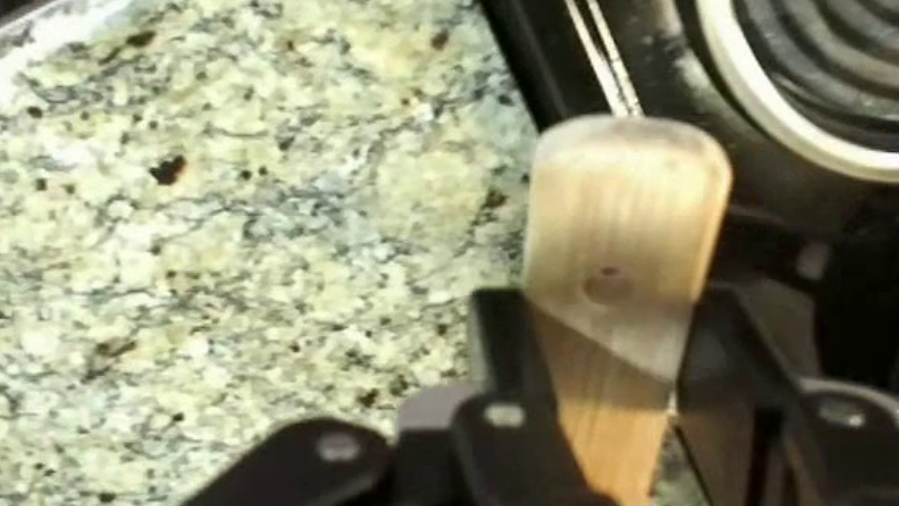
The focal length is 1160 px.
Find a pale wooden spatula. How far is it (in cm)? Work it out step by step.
Location: (631, 176)
Edges: (524, 290), (687, 330)
Size in pixels = sqrt((687 - 524)**2 + (330 - 290)**2) = 168 px
True size ~ 2.3 cm
Depth = focal length * true size / size in pixels = 1160 * 2.3 / 168 = 15.9 cm
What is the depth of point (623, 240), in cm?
15.3
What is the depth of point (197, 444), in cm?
48.4
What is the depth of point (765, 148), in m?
0.413
